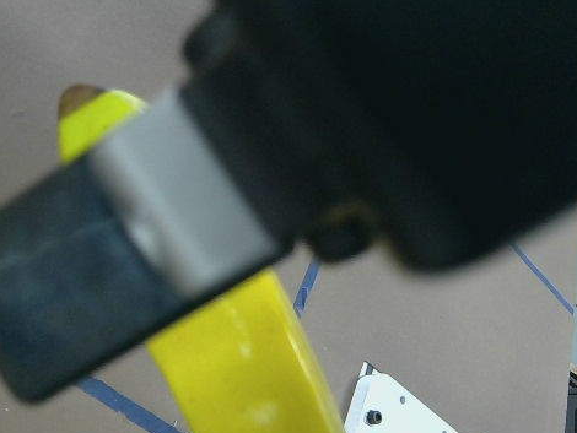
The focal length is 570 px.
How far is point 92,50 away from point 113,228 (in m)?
0.341

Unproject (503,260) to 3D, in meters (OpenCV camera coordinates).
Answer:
(0.248, 0.051, 0.662)

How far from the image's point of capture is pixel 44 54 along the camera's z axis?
1.152 feet

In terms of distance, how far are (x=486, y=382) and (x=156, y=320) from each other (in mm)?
569

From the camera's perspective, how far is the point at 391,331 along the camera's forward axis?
1.631 feet

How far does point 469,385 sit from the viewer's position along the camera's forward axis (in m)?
0.553

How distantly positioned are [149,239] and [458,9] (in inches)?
1.68

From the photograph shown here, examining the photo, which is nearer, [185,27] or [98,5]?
[98,5]

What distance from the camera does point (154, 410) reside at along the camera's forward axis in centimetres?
33.4

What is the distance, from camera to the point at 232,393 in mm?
123

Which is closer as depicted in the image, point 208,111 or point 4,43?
point 208,111

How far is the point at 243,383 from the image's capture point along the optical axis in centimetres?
12.3

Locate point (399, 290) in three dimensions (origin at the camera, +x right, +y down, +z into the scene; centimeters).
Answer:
(10.1, 6.7, 52.0)

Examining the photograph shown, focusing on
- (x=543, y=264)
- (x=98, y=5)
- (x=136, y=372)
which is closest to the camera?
(x=136, y=372)

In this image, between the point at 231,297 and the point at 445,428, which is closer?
the point at 231,297

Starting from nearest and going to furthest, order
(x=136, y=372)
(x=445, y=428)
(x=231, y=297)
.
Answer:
(x=231, y=297) → (x=136, y=372) → (x=445, y=428)

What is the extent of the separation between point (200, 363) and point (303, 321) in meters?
0.313

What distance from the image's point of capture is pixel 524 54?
51 millimetres

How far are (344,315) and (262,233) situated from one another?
1.329ft

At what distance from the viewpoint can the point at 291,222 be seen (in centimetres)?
6.9

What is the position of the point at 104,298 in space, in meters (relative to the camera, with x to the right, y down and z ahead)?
(-0.023, 0.010, 0.070)

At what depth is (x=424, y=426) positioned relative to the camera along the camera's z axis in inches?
18.78
